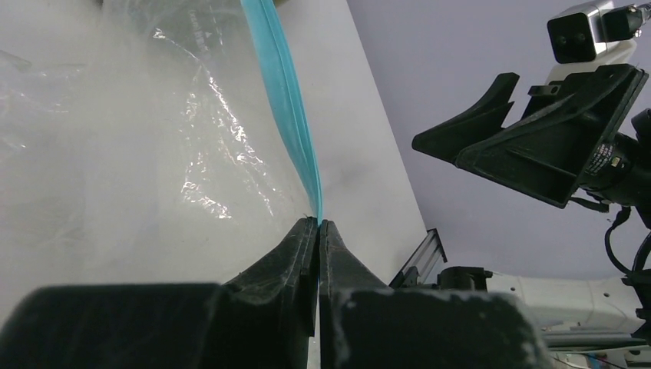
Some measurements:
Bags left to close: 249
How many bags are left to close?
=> There are 249 bags left to close.
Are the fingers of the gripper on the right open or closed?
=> The fingers of the gripper on the right are open.
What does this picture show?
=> A black gripper holds the blue strip along the edge of a clear plastic bag over a white table, with another robot arm off to the right.
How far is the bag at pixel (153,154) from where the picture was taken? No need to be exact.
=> 12 in
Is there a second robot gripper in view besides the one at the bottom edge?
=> Yes, another black gripper is visible on the right side.
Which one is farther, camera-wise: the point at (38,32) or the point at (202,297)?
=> the point at (38,32)
